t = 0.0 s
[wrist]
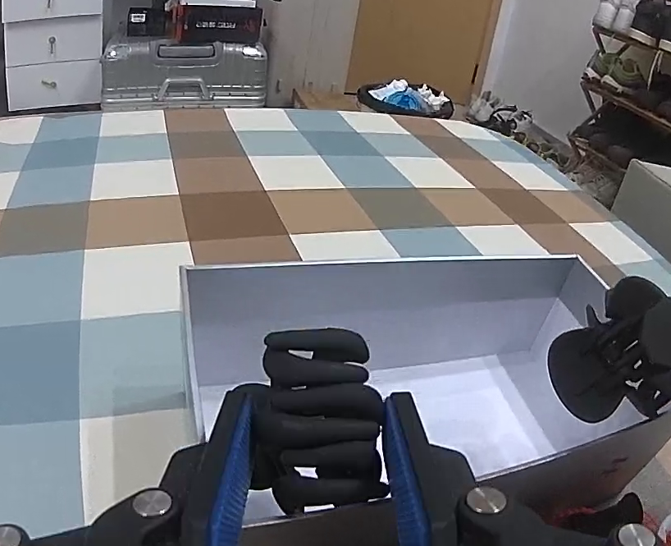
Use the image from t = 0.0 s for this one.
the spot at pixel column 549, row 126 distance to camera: 2010 mm
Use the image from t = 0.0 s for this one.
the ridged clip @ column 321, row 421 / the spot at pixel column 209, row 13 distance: 1370 mm
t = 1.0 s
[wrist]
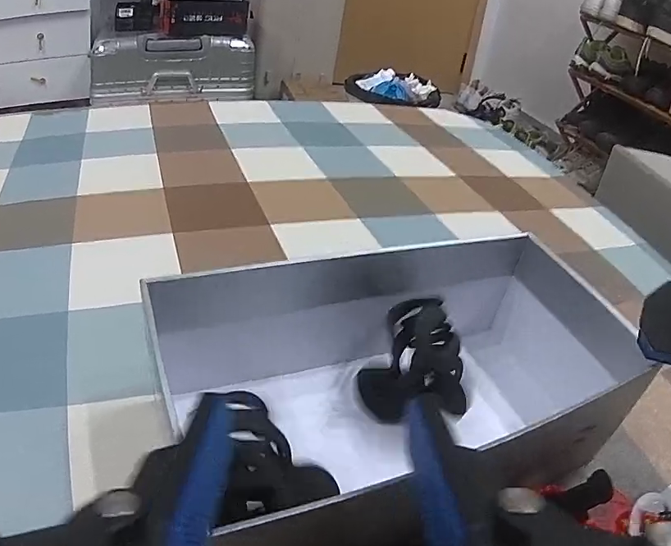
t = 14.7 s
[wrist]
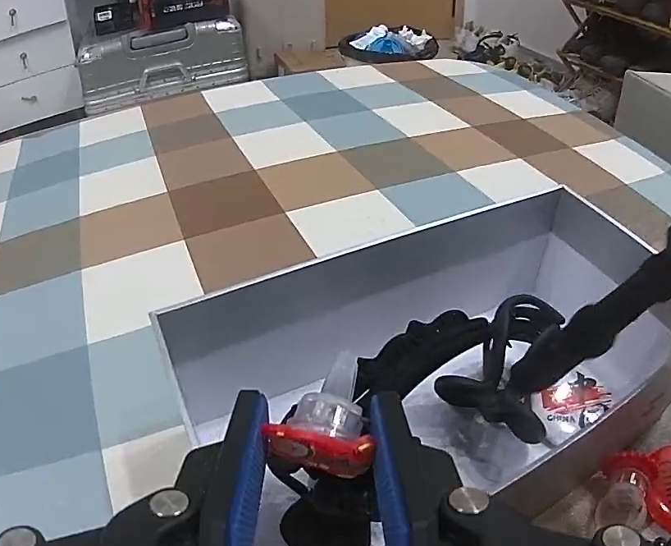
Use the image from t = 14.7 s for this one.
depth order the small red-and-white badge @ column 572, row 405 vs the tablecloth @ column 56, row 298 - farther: The tablecloth
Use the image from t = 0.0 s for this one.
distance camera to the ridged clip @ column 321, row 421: 110 mm
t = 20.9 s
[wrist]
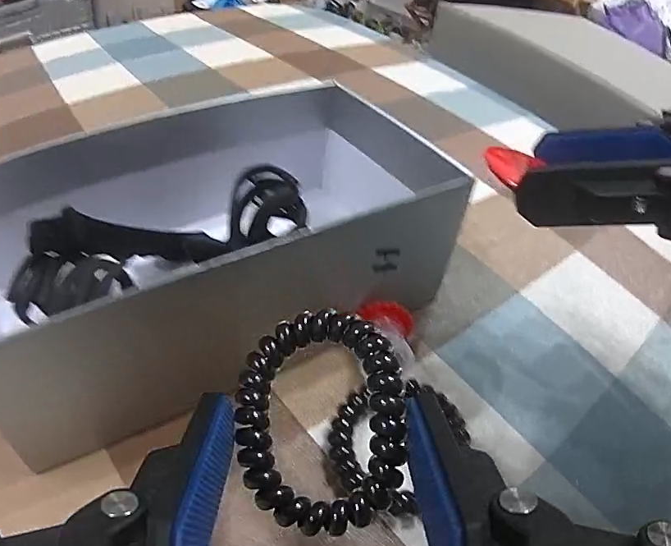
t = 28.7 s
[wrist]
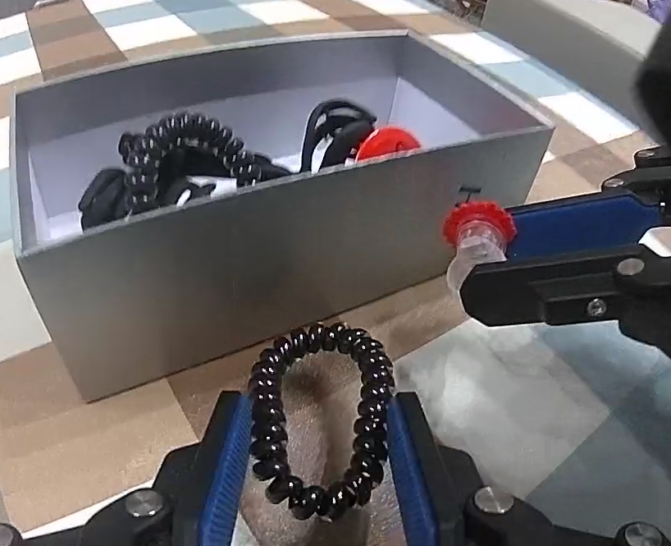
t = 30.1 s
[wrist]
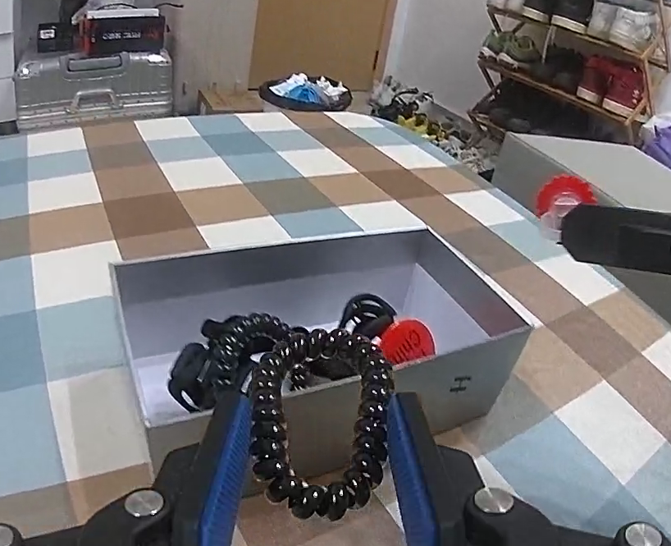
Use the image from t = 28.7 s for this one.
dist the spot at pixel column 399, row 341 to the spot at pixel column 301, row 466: 58 mm
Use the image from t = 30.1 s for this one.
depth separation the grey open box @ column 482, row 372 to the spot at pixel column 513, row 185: 359 mm
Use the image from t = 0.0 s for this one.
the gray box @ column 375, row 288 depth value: 198 mm
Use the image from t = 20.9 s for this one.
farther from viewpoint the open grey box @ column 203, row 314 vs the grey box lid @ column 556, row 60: The grey box lid
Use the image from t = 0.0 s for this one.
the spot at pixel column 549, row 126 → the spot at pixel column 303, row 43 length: 1161 mm
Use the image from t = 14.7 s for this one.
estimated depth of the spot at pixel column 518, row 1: 1896 mm
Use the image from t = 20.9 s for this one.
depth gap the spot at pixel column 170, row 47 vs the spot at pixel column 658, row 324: 202 mm
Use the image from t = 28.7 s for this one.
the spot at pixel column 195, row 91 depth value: 190 mm
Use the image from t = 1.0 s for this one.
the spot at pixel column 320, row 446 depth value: 193 mm
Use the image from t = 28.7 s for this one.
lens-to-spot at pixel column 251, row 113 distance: 212 mm
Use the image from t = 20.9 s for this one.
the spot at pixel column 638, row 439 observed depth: 177 mm
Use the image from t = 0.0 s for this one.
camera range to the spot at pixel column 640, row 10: 1160 mm
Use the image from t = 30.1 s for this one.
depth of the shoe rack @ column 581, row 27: 1253 mm
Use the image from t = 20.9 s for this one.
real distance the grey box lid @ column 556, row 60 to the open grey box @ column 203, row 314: 426 mm
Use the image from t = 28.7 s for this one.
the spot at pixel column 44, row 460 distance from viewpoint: 125 mm
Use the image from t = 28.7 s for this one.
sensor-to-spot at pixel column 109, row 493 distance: 122 mm
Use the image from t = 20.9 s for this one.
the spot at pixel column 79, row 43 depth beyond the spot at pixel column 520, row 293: 203 mm
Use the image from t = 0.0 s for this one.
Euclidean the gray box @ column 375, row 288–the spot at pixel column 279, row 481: 103 mm
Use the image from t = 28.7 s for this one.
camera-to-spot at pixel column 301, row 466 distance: 138 mm
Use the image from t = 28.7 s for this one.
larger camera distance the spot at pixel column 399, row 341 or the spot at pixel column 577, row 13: The spot at pixel column 577, row 13
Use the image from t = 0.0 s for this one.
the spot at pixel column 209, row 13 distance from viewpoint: 1215 mm
